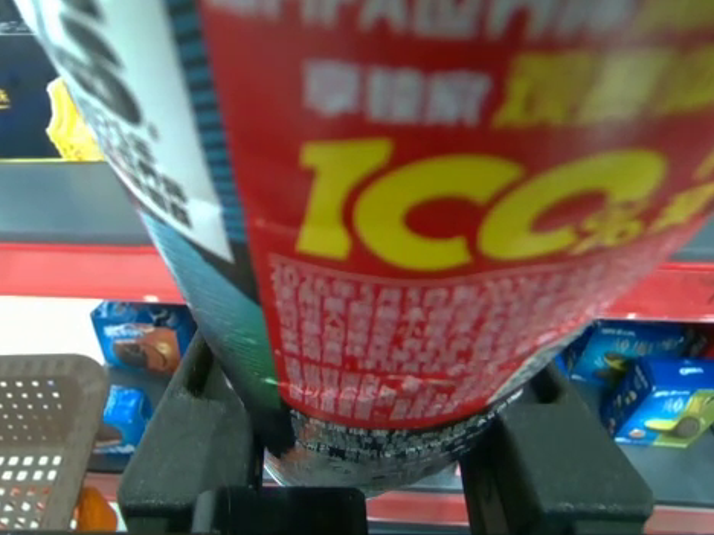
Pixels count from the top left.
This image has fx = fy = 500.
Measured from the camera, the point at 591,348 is 67cm away.
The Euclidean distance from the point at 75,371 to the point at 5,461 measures 10cm.
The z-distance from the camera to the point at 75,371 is 31cm.
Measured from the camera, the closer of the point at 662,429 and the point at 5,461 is the point at 5,461.
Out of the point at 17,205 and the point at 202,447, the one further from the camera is the point at 17,205.
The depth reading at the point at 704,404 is 63cm.
